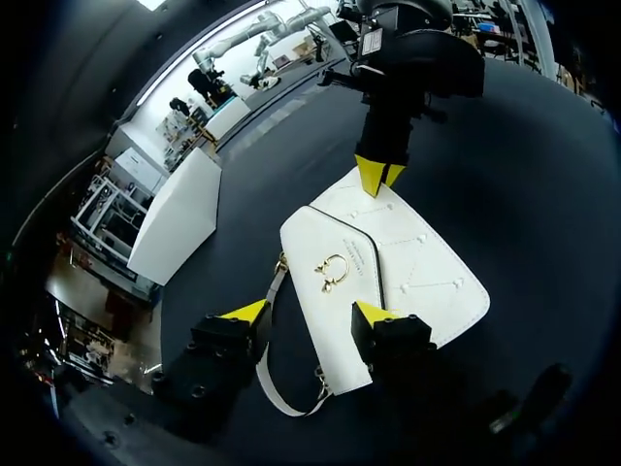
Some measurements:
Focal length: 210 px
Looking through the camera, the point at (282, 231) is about 251 millimeters away.
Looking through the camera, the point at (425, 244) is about 143 millimeters away.
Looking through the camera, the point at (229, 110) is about 1227 millimeters away.
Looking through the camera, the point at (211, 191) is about 571 millimeters away.
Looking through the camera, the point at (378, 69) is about 119 millimeters away.
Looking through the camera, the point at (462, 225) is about 180 millimeters away.
